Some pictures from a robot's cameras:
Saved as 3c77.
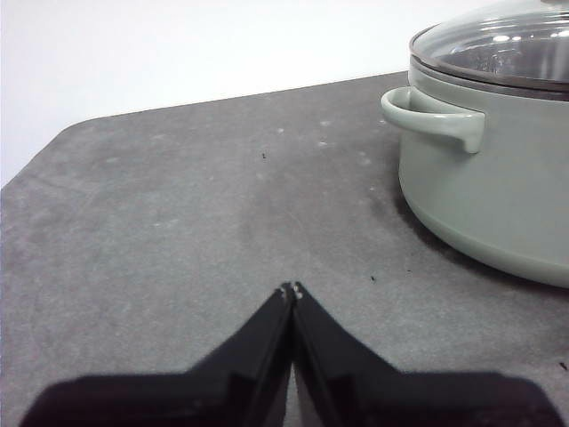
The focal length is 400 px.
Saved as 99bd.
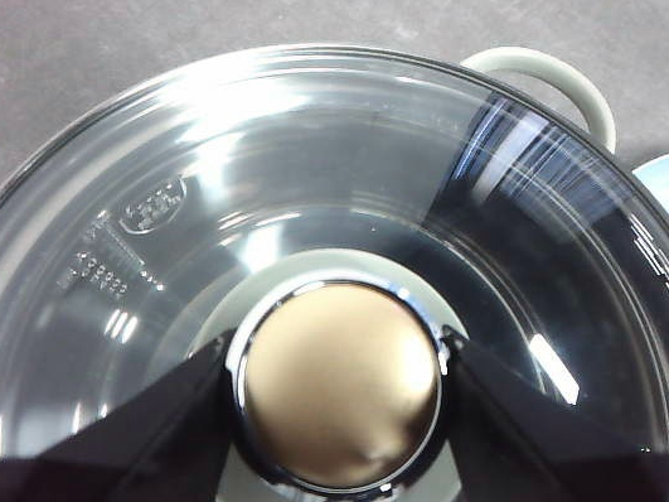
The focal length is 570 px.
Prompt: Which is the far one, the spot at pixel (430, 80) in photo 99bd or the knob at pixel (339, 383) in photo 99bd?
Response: spot at pixel (430, 80) in photo 99bd

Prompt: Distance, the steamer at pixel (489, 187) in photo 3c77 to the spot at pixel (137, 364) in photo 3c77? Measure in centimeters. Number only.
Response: 24.9

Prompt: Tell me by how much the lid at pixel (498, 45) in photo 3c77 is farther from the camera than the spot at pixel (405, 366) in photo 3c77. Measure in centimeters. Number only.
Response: 10.8

